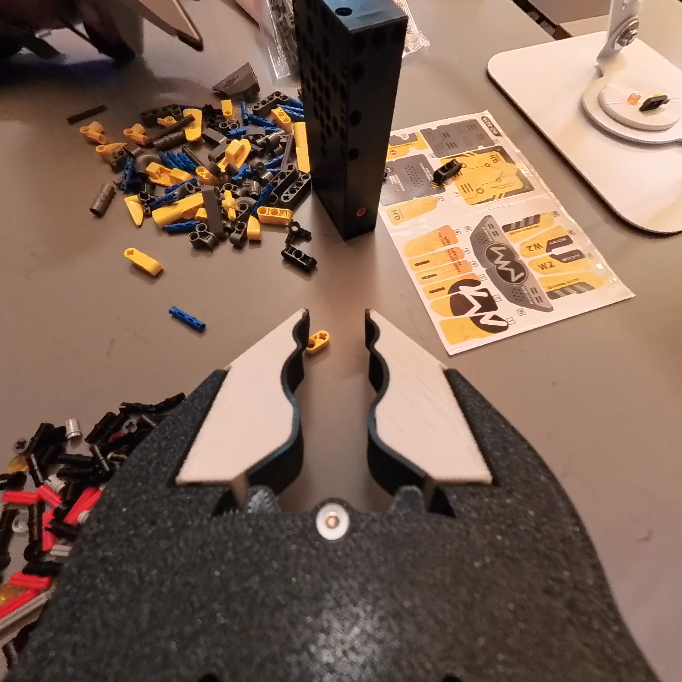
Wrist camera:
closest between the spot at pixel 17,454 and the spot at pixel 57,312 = The spot at pixel 17,454.
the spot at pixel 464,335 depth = 17.1 cm.
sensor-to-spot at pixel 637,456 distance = 14.6 cm.
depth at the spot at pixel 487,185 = 21.5 cm.
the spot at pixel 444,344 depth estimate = 16.9 cm.
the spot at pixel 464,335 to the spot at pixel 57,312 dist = 24.5 cm.
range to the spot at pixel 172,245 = 19.2 cm.
